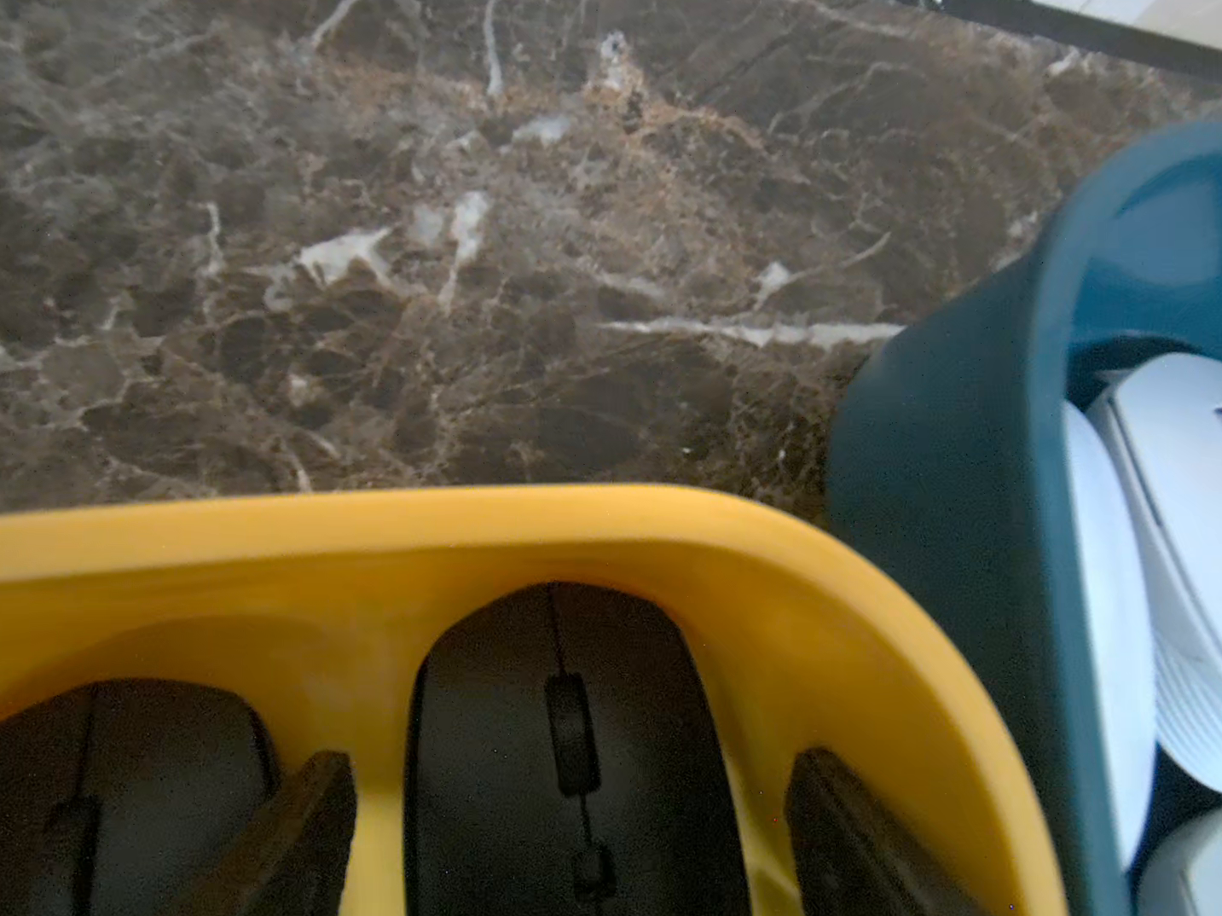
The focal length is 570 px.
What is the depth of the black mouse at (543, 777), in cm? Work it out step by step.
True span: about 5.2 cm
Endpoints: (407, 777), (726, 777)
Span in pixels = 726 - 407 = 319 px
Distance from the camera = focal length * true span / span in pixels = 570 * 5.2 / 319 = 9.3 cm
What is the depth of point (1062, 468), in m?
0.074
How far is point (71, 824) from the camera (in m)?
0.081
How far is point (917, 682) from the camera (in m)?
0.065
